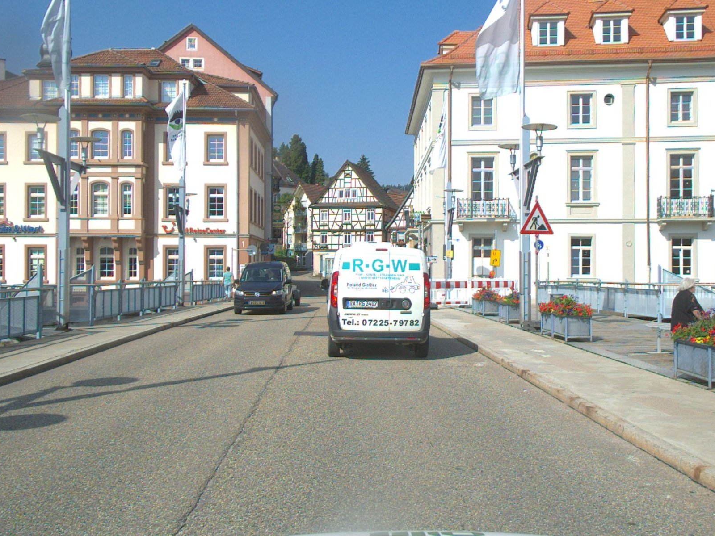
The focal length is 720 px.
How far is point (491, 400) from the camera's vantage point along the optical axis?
8325 millimetres

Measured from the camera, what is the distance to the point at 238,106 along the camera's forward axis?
4299cm

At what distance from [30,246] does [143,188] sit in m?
7.46

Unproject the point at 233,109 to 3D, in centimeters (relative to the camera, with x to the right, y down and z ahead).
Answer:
(-727, -893, 4283)

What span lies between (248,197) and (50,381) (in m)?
33.9

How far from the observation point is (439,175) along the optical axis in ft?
111

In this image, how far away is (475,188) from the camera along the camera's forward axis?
3943 cm

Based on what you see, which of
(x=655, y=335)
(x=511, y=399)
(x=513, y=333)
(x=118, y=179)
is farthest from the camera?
(x=118, y=179)

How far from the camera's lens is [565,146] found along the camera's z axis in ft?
108

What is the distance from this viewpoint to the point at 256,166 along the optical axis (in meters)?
47.7

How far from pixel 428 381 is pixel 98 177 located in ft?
122

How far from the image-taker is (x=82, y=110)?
42.5 m

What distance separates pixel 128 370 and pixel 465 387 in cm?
517

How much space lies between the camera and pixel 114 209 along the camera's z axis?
140 ft

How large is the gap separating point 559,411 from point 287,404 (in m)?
2.93

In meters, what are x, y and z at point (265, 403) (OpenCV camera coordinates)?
(-1.00, 1.42, 7.97)

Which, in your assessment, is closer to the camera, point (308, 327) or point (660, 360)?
point (660, 360)

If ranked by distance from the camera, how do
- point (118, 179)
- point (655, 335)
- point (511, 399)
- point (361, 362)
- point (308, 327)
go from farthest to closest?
point (118, 179), point (308, 327), point (655, 335), point (361, 362), point (511, 399)

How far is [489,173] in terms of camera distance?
39319 millimetres

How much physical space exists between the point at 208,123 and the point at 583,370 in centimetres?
3677

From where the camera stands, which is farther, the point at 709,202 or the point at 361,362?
the point at 709,202

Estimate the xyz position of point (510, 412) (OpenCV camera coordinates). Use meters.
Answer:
(1.62, 1.46, 7.60)

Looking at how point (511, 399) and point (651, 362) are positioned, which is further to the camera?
point (651, 362)
